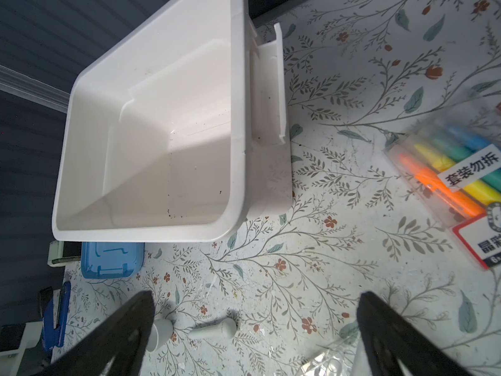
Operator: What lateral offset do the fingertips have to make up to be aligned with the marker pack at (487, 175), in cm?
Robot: right by 21.7 cm
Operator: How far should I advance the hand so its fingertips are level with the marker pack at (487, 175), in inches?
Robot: 4.5 in
